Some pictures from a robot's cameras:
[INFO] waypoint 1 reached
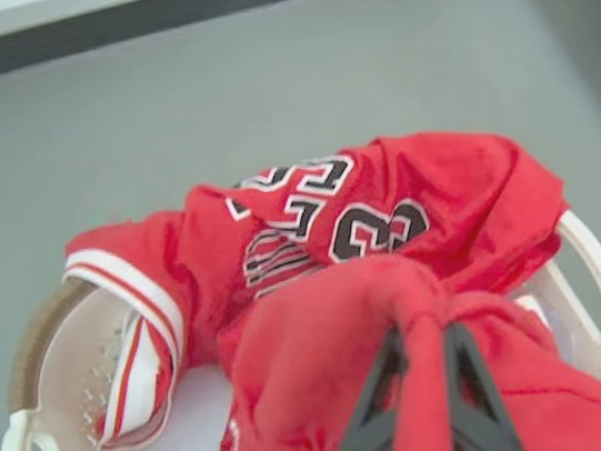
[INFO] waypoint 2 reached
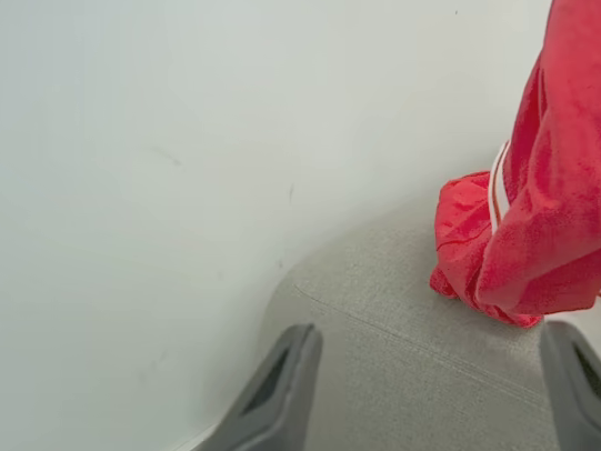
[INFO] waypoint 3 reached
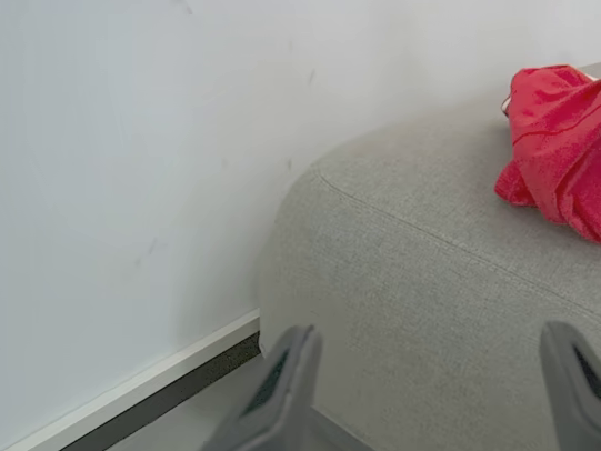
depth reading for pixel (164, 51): 19.7 in
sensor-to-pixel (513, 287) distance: 14.3 in
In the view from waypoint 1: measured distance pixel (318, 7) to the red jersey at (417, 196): 12.4 in
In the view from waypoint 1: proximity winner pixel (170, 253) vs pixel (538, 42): pixel (170, 253)
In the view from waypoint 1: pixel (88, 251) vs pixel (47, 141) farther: pixel (47, 141)
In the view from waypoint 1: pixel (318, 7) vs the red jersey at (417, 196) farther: pixel (318, 7)
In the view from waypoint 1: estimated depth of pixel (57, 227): 19.0 in
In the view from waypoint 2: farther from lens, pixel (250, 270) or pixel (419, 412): pixel (250, 270)
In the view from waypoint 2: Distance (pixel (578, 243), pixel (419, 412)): 12.7 in
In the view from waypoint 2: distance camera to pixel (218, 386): 28.5 in
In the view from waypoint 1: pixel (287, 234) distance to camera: 12.6 in
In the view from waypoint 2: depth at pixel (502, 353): 16.5 in
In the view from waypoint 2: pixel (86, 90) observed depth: 21.0 in
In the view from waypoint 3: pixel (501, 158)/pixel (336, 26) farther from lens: pixel (336, 26)
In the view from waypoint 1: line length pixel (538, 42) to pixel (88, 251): 18.9 in
